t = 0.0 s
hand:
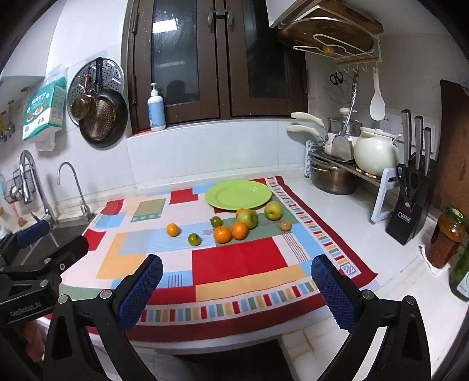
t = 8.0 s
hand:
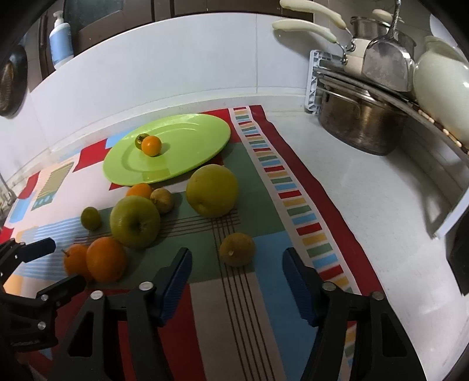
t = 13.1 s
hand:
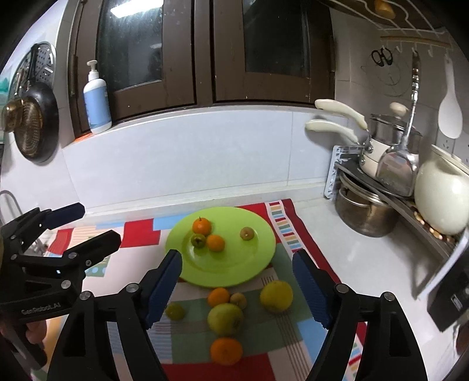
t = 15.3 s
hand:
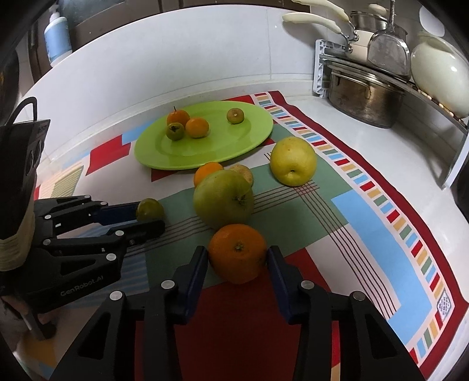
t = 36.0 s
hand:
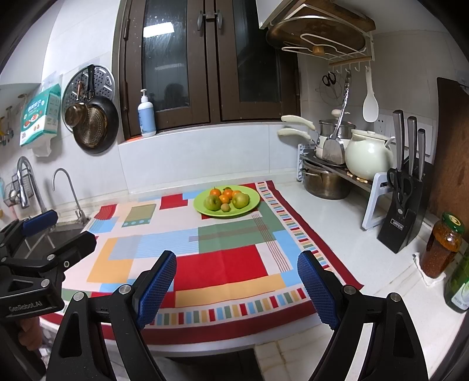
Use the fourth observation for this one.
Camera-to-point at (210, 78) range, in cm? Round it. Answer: about 32 centimeters
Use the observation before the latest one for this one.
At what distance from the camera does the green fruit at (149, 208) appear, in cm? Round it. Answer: about 16 centimeters
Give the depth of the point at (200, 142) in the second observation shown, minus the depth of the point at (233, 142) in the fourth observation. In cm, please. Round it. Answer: 4 centimeters
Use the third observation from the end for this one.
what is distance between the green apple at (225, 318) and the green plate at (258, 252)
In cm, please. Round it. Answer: about 16 centimeters
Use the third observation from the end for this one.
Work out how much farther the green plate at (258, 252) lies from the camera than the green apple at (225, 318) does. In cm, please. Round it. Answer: about 14 centimeters
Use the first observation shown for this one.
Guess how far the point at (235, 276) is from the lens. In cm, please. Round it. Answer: about 32 centimeters
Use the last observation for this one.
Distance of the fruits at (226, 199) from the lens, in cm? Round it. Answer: about 59 centimeters
